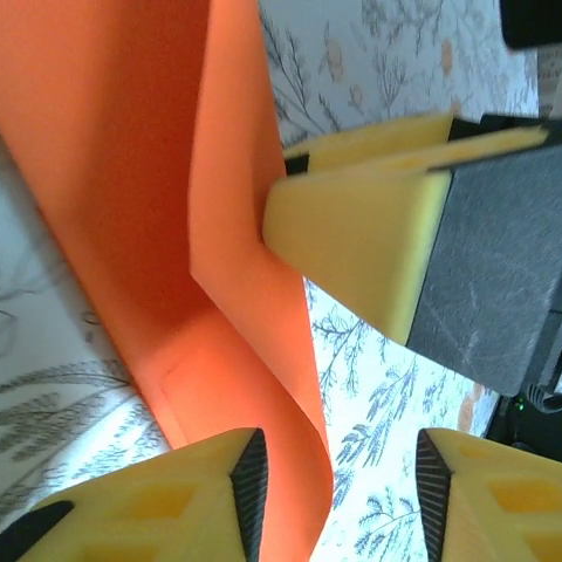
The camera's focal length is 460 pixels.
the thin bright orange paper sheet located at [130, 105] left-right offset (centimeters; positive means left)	+4.6
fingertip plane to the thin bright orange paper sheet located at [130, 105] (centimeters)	3.6
